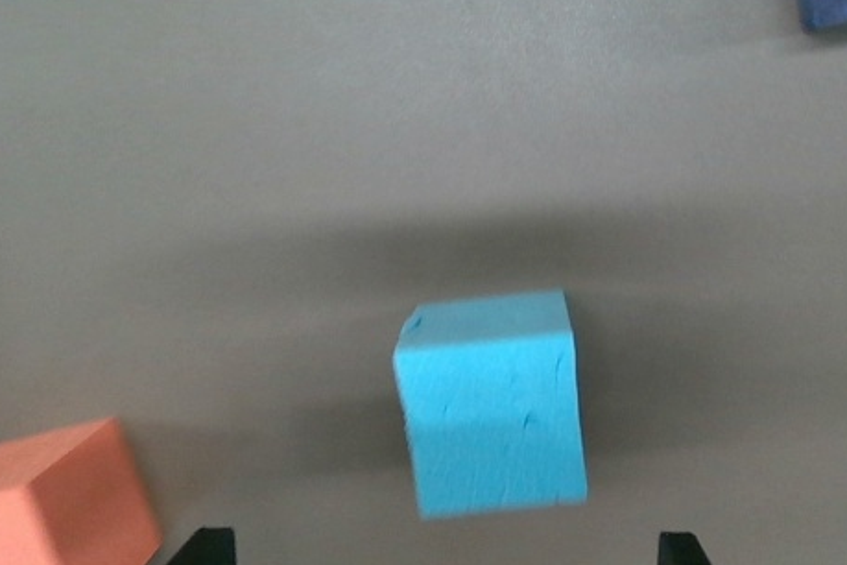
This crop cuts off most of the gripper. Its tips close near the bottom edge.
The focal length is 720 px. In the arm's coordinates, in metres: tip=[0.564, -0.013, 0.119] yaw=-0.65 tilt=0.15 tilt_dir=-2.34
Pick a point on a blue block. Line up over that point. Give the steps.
Blue block: at (486, 362)
Spot straight below the gripper: (466, 418)
Error right in the picture ≈ 0.006 m
Error up in the picture ≈ 0.018 m
Picture right, in the arm's axes = (cos(yaw), sin(yaw)) = (cos(-0.65), sin(-0.65)) = (0.796, -0.605)
Picture up, in the arm's axes = (-sin(yaw), cos(yaw)) = (0.605, 0.796)
Move = error right × picture right + error up × picture up = 0.006 × (0.796, -0.605) + 0.018 × (0.605, 0.796) = (0.016, 0.011) m
New position = tip + move = (0.564, -0.013) + (0.016, 0.011) = (0.580, -0.002) m
Distance to move = √(0.016² + 0.011²) = 0.019 m
Already lined up (within 0.02 m)? 0.019 < 0.02, so yes
